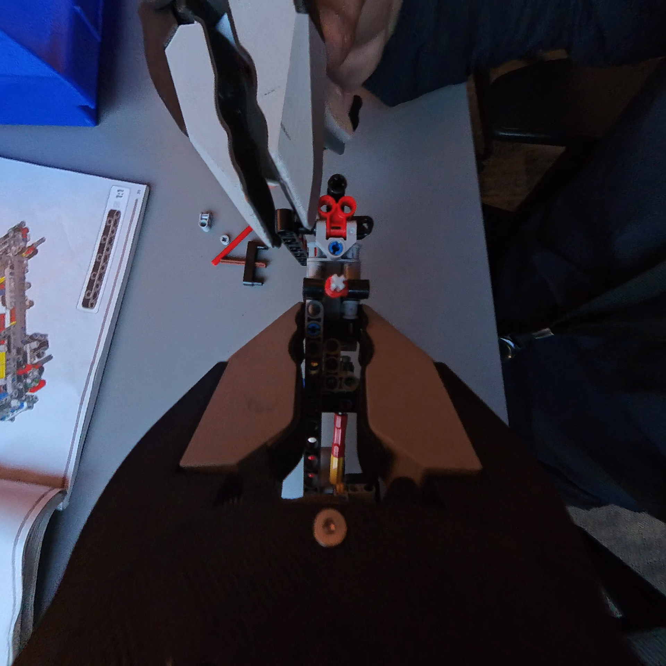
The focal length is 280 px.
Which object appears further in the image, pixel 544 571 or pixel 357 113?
pixel 357 113

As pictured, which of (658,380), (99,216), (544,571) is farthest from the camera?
(99,216)

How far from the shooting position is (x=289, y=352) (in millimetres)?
98

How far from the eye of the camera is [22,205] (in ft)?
0.78

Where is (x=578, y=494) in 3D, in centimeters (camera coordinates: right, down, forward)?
(28.4, 18.7, 32.3)

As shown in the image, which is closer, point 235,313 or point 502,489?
point 502,489

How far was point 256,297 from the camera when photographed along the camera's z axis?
24.2cm

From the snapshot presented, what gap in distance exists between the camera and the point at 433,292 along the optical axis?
0.25 m

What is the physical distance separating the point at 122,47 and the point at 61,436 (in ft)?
1.14

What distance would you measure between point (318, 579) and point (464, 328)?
239 mm

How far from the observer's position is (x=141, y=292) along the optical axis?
24.0 centimetres

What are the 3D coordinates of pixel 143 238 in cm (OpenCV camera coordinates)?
(-16.5, -8.2, 24.4)

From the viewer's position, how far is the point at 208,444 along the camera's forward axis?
6.8 cm

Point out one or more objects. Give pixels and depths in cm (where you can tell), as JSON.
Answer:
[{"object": "black-and-grey brick assembly", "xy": [333, 274]}, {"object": "red connector", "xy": [336, 212], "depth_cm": 10.8}, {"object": "open instruction booklet", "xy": [65, 288], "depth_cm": 23.2}, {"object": "red axle", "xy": [232, 245], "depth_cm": 24.2}, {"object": "black beam", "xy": [293, 241], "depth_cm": 11.8}, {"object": "blue bin", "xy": [43, 61], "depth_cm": 18.7}]

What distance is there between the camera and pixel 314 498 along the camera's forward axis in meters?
0.11

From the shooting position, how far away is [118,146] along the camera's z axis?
249 millimetres

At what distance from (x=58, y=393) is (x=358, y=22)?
0.32 m

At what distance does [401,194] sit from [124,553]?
0.927 feet
